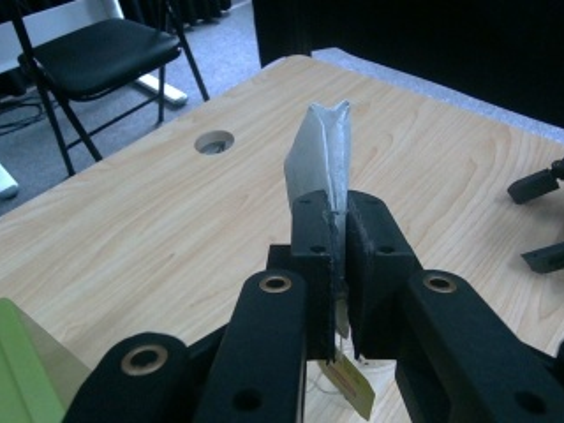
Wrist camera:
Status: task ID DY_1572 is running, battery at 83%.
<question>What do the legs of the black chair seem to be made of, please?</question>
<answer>They seem to be made of metal.</answer>
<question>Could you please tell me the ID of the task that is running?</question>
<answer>The running task's ID is DY_1572.</answer>
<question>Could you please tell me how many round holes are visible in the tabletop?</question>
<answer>Just one</answer>
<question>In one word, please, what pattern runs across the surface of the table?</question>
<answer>Woodgrain</answer>
<question>Which is at less depth: the tea bag at (319, 154) or the surface at (57, 258)? Reply in plain English.</question>
<answer>The nearer one is the tea bag at (319, 154).</answer>
<question>Quick one: depth of the surface at (22, 337)? Reply in plain English.</question>
<answer>Roughly 17.4 cm from the viewpoint.</answer>
